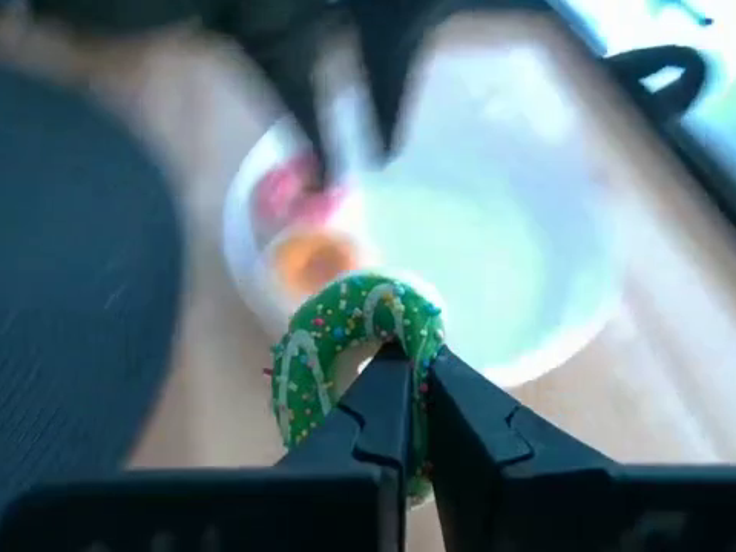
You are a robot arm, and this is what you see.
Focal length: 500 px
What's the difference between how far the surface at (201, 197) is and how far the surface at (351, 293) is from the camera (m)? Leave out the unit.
0.151
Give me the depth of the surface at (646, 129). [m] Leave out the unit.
0.357
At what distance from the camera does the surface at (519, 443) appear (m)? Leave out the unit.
0.063
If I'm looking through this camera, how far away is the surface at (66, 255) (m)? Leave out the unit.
0.237
